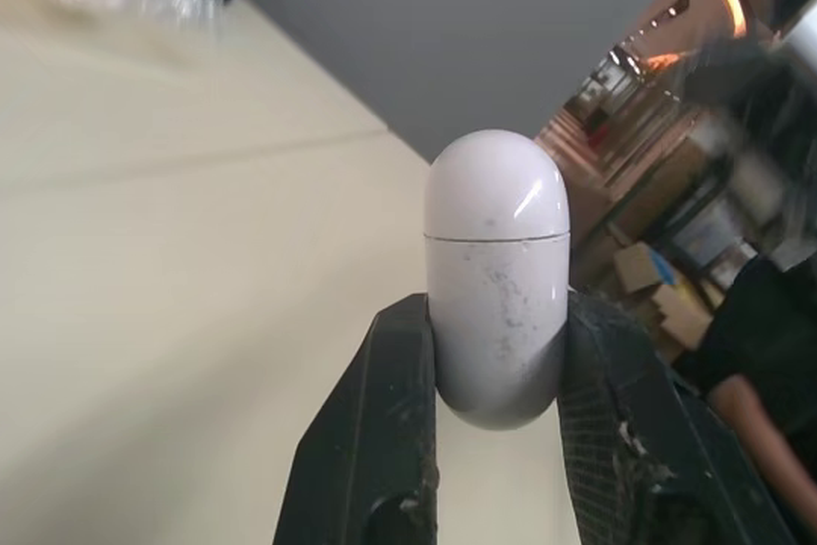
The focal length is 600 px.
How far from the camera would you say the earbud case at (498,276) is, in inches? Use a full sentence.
Seen from the camera, the earbud case at (498,276) lies at a depth of 3.1 in.
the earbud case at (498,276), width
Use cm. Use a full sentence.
The width of the earbud case at (498,276) is 2.0 cm.
